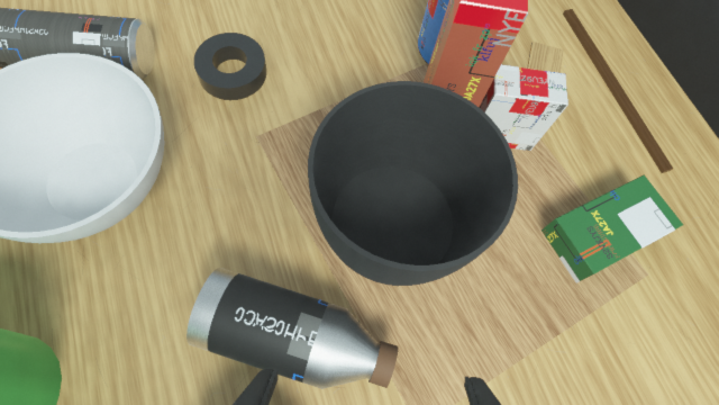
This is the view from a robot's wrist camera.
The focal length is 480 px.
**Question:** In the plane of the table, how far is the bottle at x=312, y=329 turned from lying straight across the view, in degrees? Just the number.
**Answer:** 17

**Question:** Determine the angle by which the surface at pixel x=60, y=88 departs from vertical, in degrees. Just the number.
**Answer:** 22

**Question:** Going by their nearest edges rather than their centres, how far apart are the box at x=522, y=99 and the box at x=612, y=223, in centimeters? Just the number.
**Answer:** 7.2

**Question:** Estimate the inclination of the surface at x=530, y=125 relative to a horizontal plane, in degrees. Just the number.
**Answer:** 90

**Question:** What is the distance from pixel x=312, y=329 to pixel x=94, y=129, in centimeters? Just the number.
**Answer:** 27.1

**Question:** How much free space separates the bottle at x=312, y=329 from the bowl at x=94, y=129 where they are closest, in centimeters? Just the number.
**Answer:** 7.7

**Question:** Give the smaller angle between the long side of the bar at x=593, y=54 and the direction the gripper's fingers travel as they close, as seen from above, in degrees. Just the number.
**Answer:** 70

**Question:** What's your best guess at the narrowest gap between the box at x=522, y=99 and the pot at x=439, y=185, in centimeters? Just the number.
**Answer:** 4.3

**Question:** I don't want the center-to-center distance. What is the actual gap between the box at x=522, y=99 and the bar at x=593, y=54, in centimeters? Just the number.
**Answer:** 10.4

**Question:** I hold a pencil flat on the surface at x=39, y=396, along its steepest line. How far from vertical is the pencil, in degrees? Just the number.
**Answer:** 0

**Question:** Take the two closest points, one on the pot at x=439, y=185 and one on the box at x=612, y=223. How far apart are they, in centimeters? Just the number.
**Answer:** 6.9

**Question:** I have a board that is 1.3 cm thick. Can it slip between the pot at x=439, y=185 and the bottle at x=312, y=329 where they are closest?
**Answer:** yes

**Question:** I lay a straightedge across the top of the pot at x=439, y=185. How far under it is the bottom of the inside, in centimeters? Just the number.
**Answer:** 9.9

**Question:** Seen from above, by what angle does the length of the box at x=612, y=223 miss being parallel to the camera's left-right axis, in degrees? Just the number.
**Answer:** 27

